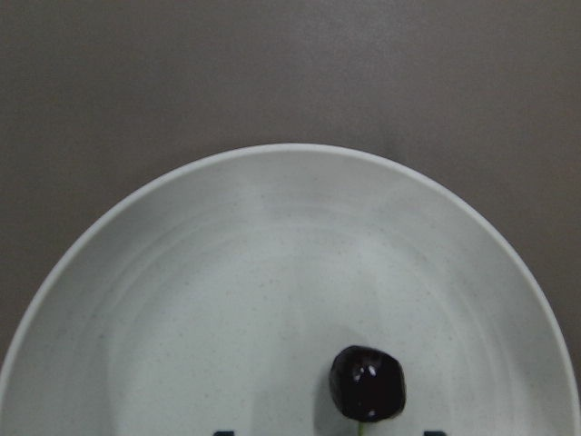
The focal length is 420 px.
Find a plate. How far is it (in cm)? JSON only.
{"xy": [273, 254], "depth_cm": 16.6}
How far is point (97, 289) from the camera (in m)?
0.145
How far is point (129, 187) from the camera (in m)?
0.169
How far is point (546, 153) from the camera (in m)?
0.193
